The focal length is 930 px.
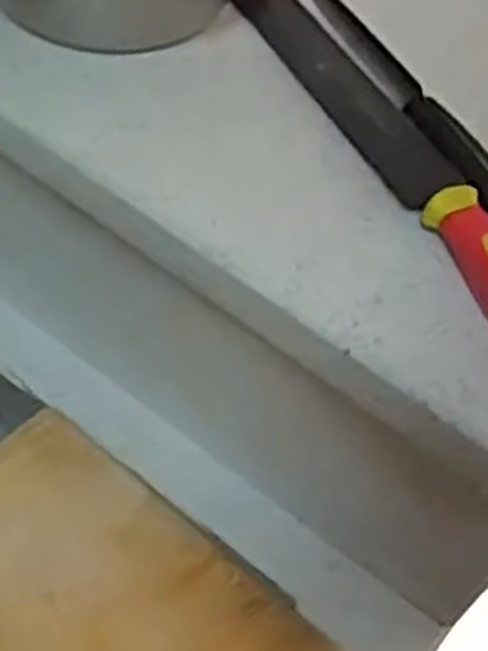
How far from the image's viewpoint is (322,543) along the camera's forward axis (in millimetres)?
572

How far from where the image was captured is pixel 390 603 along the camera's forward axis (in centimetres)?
55.0

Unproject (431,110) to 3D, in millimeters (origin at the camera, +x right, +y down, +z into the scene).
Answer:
(88, -101, 461)

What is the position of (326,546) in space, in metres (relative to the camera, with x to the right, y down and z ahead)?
(0.051, 0.137, 0.570)

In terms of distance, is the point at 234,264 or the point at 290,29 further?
the point at 290,29

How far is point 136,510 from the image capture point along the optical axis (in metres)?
0.550

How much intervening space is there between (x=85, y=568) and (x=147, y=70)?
0.272 m

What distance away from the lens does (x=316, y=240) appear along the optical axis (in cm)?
41.6

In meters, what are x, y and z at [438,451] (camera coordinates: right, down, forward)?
(0.081, 0.053, 0.390)

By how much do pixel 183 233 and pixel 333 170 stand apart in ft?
0.259

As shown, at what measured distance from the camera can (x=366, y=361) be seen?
0.382 metres

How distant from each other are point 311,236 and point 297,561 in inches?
9.45

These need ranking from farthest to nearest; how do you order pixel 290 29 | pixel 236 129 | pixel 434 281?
pixel 290 29
pixel 236 129
pixel 434 281

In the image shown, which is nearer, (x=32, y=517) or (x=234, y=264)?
(x=234, y=264)

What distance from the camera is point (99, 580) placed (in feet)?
1.683

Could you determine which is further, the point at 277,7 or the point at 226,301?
the point at 277,7

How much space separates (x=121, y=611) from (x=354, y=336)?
22.5 centimetres

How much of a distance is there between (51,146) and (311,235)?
0.126 meters

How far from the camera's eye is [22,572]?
20.13 inches

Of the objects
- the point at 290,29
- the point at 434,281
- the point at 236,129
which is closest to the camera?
the point at 434,281

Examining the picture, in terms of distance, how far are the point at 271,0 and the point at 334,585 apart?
33.7 centimetres

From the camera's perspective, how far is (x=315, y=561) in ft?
1.863

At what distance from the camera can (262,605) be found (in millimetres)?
523
